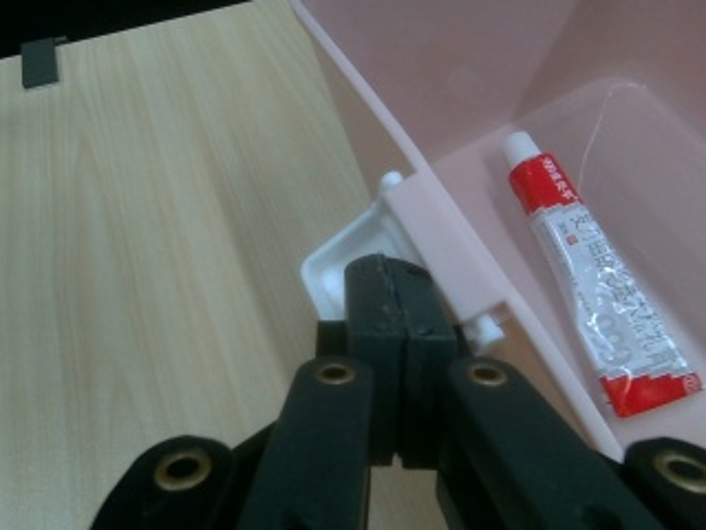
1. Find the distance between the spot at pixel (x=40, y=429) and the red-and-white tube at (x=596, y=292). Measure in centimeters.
23.2 cm
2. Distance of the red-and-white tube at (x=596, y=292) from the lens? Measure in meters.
0.203 m
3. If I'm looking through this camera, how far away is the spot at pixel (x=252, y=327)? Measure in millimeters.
208 mm
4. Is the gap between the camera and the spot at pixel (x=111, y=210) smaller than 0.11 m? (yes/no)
no
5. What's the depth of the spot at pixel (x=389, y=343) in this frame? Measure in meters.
0.077 m
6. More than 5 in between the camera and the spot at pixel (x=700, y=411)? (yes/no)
yes
